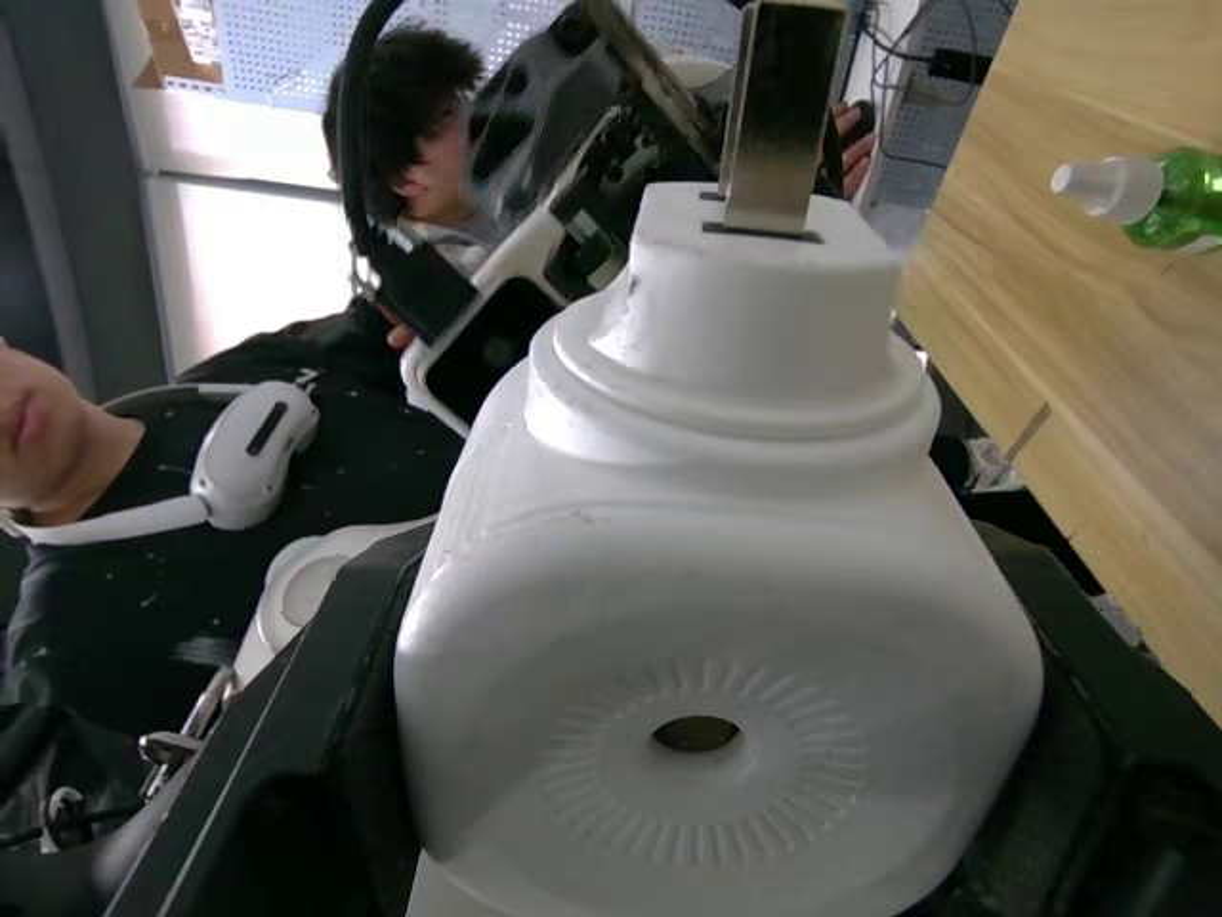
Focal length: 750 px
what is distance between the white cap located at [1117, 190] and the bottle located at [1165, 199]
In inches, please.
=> 0.9 in
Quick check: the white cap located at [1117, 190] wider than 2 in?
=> No
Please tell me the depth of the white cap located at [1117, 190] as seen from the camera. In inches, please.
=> 13.4 in
